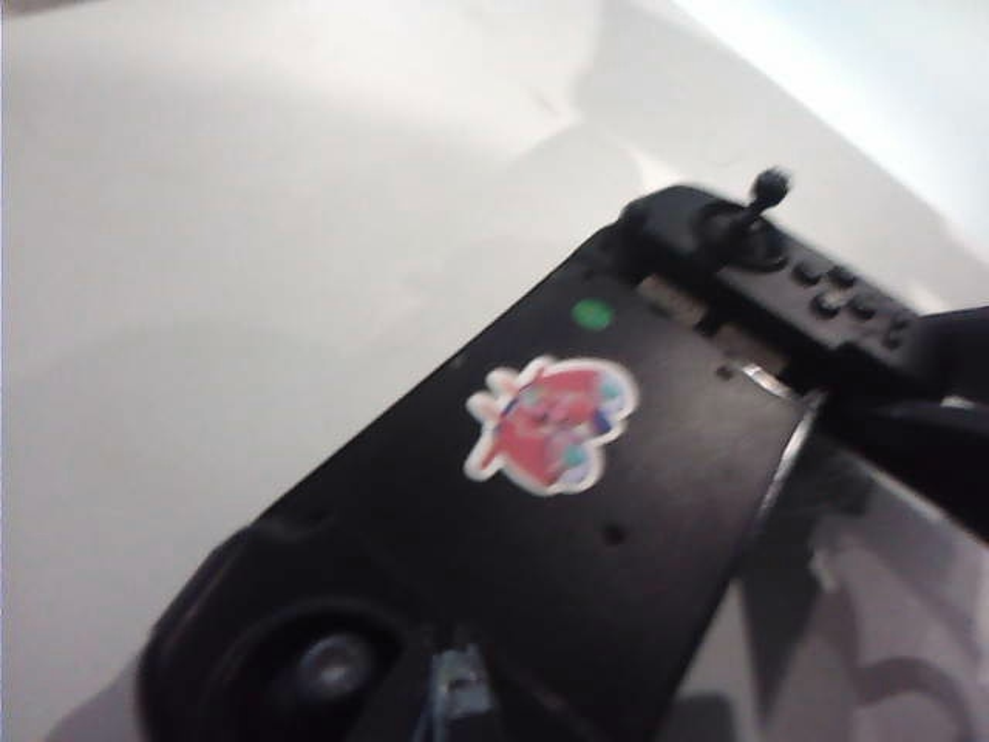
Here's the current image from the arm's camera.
the reddish sticker at pixel column 549, row 422 along-axis offset from the fingertips: 7.1 cm
jaw tip to the green light at pixel column 591, row 314 distance: 11.1 cm
left or right from the jaws to the reddish sticker at pixel column 549, row 422: right
